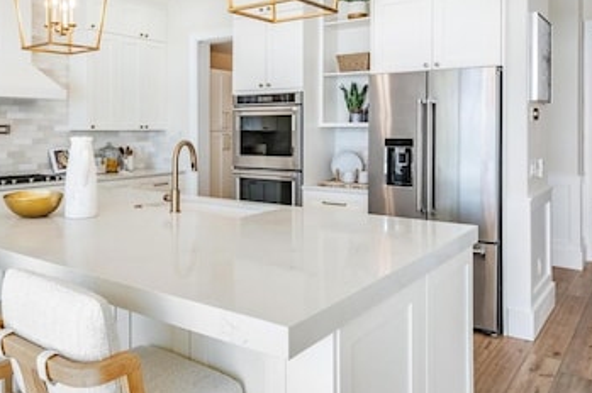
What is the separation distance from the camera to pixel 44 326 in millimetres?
1213

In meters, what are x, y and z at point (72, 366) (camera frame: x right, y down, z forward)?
(-0.45, 0.34, 1.13)

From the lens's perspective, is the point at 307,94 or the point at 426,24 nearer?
the point at 426,24

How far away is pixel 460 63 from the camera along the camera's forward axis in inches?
148

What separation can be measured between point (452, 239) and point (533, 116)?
7.06 feet

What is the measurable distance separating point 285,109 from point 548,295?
2.32 meters

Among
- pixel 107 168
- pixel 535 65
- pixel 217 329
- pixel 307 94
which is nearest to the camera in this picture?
pixel 217 329

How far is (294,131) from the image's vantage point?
4.58m

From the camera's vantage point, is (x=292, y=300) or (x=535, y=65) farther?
(x=535, y=65)

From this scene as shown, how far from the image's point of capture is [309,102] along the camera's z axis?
15.2ft

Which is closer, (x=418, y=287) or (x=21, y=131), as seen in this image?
(x=418, y=287)

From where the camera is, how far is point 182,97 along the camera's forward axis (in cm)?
586

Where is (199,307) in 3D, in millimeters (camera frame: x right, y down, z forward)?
(-229, 255, 1331)

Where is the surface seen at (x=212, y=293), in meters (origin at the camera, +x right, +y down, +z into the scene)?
(-0.21, 0.23, 1.39)

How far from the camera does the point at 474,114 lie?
3.68 m

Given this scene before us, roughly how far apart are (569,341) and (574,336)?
0.12 m

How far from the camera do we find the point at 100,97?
5.28 m

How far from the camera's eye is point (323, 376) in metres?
1.46

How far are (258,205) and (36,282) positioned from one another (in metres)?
1.83

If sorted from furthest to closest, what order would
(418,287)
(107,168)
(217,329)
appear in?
(107,168)
(418,287)
(217,329)

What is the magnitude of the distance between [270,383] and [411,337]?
518 mm

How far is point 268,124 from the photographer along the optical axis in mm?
4730

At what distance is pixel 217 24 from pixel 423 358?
175 inches
